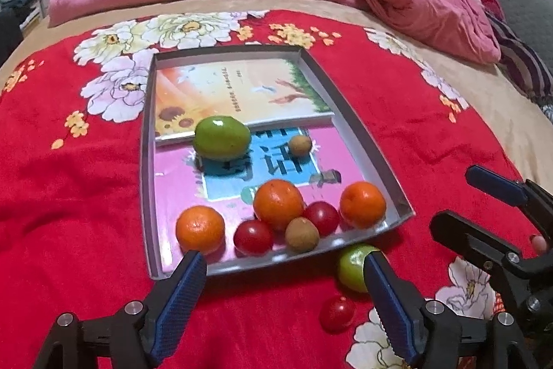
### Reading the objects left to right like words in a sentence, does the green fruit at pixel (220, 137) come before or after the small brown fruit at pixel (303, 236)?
before

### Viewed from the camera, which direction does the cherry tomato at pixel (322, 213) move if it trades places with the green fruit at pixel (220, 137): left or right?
left

